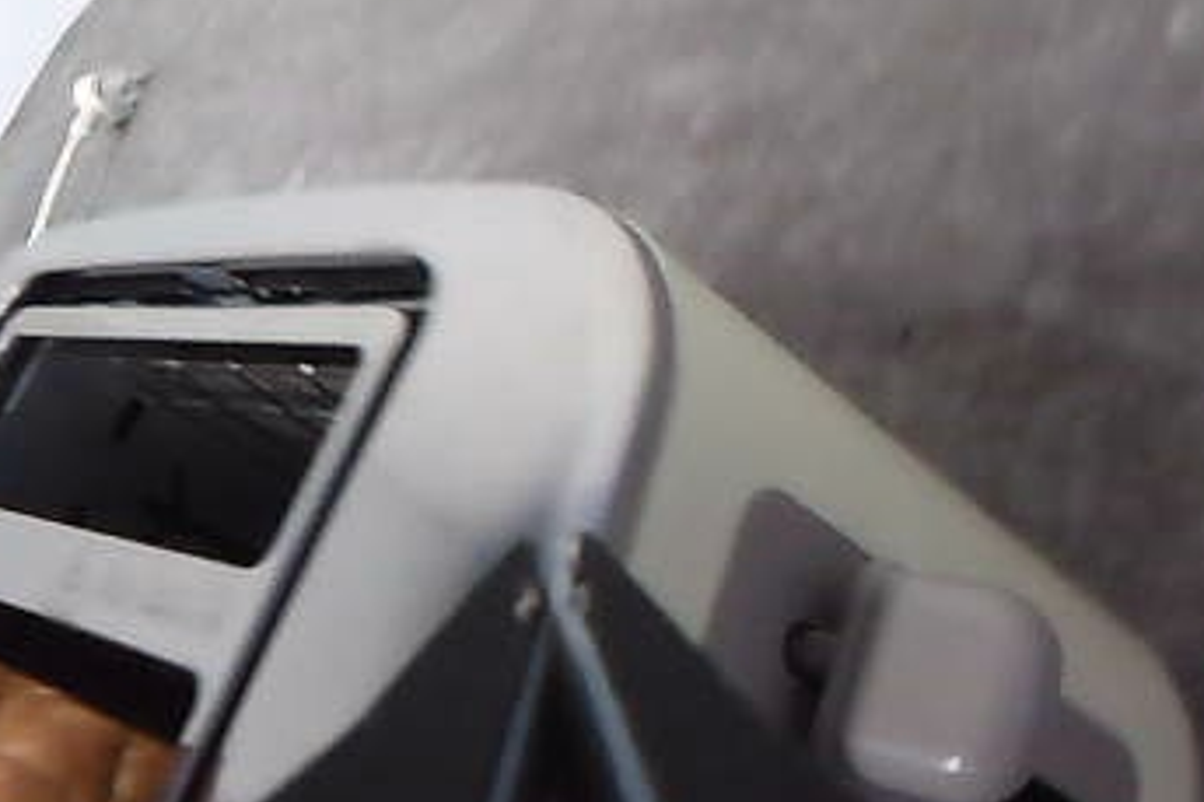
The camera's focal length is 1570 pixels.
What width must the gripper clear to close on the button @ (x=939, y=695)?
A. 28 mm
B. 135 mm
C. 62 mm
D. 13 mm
A
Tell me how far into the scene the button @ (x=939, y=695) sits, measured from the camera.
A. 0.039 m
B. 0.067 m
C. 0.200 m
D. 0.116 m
C
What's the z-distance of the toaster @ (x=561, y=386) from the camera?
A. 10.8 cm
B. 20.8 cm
B
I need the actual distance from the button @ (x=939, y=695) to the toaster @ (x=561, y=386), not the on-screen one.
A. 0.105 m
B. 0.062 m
B
